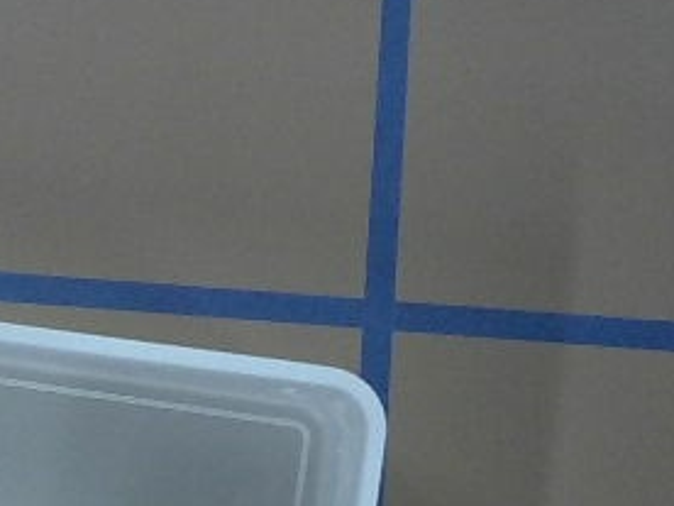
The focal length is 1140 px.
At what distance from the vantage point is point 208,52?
38.3 cm

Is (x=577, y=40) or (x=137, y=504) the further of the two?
(x=577, y=40)

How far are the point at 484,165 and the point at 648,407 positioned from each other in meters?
0.095

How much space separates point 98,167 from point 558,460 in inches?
7.03

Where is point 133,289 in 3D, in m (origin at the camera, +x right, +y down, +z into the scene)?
(-0.068, 0.012, 0.372)

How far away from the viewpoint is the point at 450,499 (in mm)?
368

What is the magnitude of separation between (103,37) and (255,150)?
64 millimetres

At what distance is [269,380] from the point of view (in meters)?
0.278

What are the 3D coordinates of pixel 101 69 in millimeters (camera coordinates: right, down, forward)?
(-80, -62, 381)

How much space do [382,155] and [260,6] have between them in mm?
66

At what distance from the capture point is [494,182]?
0.382 meters

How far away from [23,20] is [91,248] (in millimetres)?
82

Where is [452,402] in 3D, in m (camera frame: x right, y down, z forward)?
(0.038, 0.049, 0.372)

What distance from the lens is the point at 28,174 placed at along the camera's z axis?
375 millimetres

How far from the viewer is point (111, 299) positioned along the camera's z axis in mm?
372

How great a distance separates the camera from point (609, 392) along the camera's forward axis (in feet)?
1.230

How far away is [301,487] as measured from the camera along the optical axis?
36.6cm

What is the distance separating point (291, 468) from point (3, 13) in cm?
18.1

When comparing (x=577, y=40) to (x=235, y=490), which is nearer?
(x=235, y=490)

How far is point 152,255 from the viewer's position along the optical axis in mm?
374
